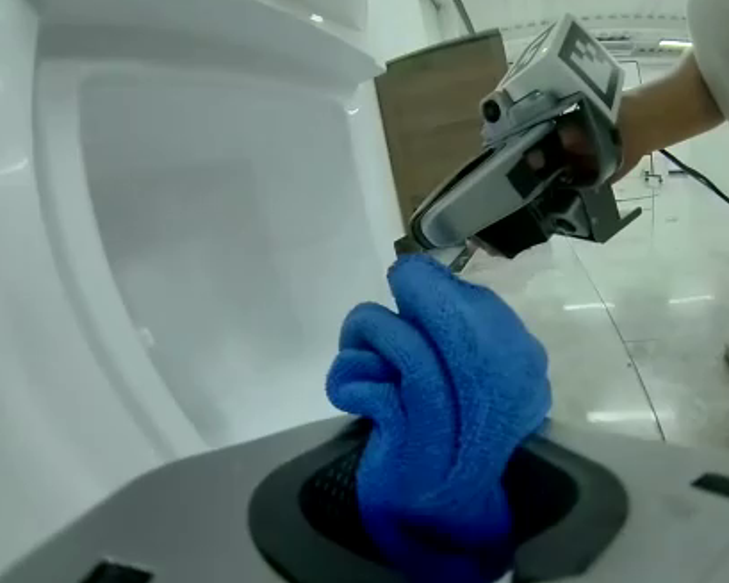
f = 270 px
Where in the image can you see the cloth? Answer: 450,409
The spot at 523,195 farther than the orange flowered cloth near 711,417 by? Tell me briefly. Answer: I can't see the orange flowered cloth here.
